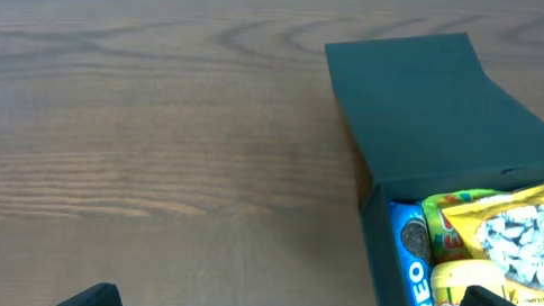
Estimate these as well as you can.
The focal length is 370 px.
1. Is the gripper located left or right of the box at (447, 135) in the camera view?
Left.
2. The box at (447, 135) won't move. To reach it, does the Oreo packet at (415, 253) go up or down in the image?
Up.
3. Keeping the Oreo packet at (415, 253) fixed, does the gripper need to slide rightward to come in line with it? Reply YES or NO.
YES.
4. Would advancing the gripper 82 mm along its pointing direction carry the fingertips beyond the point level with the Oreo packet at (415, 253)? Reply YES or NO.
NO.
